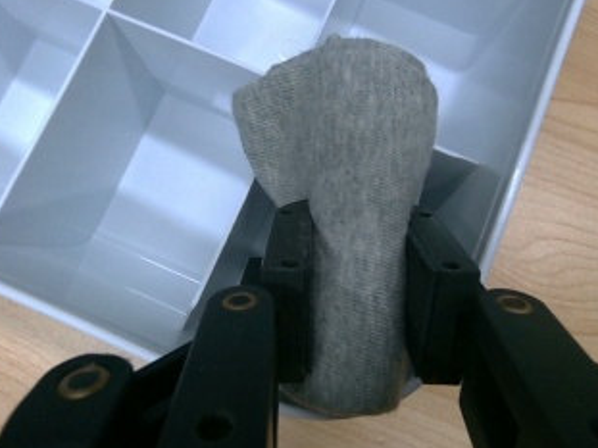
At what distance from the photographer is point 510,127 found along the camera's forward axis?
0.107m

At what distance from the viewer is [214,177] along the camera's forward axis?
0.175 m

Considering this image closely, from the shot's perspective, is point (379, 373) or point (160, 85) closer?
point (379, 373)

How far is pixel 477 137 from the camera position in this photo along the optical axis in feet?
0.431

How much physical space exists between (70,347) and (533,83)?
18.6cm

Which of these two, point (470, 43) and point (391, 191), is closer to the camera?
point (391, 191)

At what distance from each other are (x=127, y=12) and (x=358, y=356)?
0.126 metres

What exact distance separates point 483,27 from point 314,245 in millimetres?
145

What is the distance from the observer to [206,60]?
129 millimetres

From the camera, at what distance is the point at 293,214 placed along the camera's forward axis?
0.093m

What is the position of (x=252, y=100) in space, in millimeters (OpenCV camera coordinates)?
(-11, -30, 101)

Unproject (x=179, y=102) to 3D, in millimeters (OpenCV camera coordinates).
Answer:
(-50, -51, 179)

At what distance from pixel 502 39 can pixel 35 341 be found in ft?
0.700

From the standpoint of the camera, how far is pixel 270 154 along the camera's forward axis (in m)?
0.102

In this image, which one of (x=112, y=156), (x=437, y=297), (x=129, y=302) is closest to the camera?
(x=437, y=297)

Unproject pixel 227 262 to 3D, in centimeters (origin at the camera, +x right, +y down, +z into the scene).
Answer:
(-2.1, 1.1, 12.6)

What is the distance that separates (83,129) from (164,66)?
35mm

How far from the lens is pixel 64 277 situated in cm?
12.0

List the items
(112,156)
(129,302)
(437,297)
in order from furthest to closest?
(112,156) > (129,302) > (437,297)

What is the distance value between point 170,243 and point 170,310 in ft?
0.120

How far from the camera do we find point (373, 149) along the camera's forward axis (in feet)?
0.277

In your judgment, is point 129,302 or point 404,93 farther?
point 129,302

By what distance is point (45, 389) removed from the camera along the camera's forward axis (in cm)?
5.5
